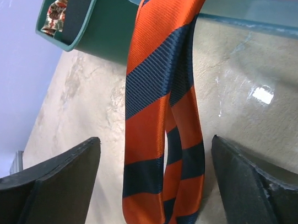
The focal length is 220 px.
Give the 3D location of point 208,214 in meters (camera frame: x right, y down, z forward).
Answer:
(0.041, 0.069, 0.143)

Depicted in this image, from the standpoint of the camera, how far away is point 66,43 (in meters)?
0.221

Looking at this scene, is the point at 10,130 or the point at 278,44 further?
the point at 10,130

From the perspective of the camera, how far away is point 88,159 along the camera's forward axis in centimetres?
12.5

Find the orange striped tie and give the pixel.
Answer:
(158, 89)

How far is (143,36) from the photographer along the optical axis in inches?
3.56

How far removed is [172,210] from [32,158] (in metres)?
0.465

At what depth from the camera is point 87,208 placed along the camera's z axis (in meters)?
0.125

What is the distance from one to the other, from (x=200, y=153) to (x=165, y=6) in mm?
77

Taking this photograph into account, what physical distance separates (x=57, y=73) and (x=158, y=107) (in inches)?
18.79

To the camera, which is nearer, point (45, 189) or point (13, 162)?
point (45, 189)

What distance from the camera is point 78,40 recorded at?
6.57 inches

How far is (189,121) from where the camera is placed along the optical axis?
104mm

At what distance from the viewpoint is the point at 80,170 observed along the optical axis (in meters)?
0.113

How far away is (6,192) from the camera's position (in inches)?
2.35

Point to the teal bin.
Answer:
(251, 9)

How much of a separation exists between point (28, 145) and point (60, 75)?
0.220 m

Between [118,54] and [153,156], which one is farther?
[118,54]

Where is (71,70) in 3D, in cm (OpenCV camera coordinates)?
(-15.3, -8.1, 43.3)

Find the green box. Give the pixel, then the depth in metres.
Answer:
[114,28], 0.175 metres
